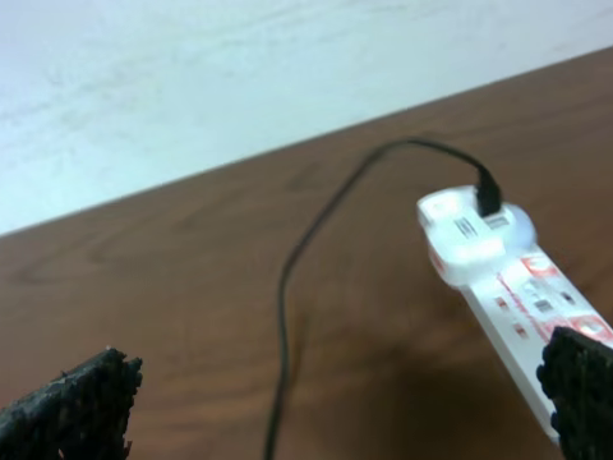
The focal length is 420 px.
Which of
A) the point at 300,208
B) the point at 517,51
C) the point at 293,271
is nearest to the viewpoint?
the point at 293,271

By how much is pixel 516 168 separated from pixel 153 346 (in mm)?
380

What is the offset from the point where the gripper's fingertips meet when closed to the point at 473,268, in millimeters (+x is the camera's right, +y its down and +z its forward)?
(110, -8, 183)

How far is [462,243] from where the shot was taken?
27.7 cm

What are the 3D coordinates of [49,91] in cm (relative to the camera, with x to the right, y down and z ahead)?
(-28.6, -15.4, 46.7)

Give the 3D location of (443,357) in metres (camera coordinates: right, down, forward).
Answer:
(0.095, 0.088, 0.283)

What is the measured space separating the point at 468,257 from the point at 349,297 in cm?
10.7

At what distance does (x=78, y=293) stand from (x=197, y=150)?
8.57 inches

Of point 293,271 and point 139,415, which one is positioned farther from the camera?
point 293,271

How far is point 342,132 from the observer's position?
0.542m

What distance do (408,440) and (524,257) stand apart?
0.152 m

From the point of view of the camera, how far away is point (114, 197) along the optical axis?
0.561 m

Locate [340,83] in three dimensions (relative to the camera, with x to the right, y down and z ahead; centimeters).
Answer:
(4.2, -18.0, 50.9)

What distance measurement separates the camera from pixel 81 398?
3.00 inches

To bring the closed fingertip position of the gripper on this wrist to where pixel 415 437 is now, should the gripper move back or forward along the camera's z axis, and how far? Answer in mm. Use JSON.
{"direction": "forward", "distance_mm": 155}

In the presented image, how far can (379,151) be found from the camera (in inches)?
19.20

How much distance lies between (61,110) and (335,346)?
0.414 metres

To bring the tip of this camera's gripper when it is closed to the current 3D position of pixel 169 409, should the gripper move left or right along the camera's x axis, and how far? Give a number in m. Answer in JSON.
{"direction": "left", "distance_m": 0.105}

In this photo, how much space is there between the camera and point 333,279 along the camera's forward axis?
36.2cm

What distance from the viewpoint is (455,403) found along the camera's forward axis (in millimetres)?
259

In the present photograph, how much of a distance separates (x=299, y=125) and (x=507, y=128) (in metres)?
0.250

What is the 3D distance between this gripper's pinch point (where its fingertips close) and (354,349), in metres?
0.221

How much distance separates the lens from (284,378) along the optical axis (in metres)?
0.305

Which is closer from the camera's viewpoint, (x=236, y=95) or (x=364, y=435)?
(x=364, y=435)

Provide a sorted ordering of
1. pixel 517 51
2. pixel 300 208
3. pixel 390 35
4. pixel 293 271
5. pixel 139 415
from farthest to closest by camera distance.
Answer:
pixel 517 51 → pixel 390 35 → pixel 300 208 → pixel 293 271 → pixel 139 415

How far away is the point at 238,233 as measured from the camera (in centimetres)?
44.4
